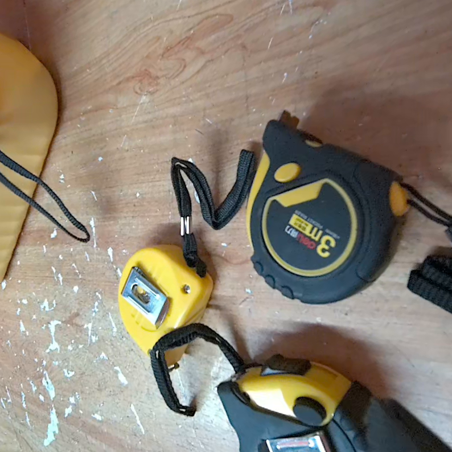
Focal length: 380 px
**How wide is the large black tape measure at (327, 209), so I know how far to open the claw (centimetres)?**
around 6.0 cm

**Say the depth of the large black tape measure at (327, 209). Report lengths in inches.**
around 5.9 in

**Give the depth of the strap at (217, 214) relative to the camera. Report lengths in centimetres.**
around 21.8 cm

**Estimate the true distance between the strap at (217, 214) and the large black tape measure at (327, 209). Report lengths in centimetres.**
around 7.8 cm

